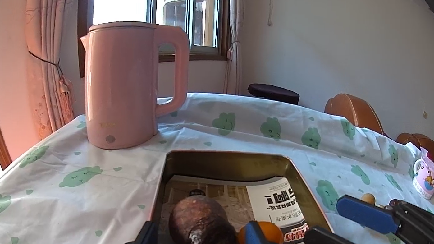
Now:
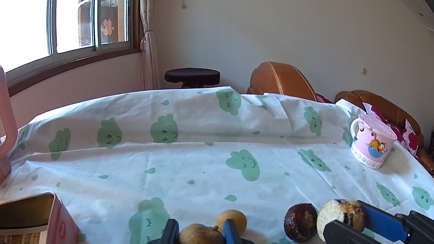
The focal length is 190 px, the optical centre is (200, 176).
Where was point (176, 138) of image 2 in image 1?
[317, 146]
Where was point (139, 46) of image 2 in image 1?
[226, 54]
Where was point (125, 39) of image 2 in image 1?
[214, 45]
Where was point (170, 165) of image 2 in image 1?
[323, 163]
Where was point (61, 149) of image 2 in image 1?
[227, 128]
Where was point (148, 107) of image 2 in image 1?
[301, 118]
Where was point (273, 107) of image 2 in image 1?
[372, 140]
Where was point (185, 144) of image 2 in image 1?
[325, 152]
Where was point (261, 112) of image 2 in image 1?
[366, 142]
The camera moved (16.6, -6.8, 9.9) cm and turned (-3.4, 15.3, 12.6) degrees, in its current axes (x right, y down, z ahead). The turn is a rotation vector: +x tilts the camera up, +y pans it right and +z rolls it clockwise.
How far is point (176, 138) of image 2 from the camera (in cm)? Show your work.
In image 1: (317, 146)
Lens distortion: too large to triangulate
Depth by eye ≈ 28.6 cm
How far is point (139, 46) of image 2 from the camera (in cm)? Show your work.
In image 1: (226, 54)
Lens distortion: too large to triangulate
Depth by eye ≈ 171.0 cm
